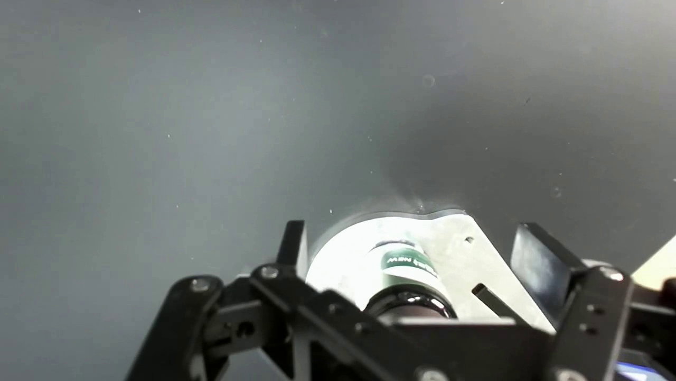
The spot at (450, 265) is 0.022 meters above the tabletop.
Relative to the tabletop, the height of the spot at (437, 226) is 0.022 meters.
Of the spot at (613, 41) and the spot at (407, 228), the spot at (613, 41) is lower.
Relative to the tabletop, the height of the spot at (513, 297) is 0.023 meters.
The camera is 0.318 meters above the tabletop.
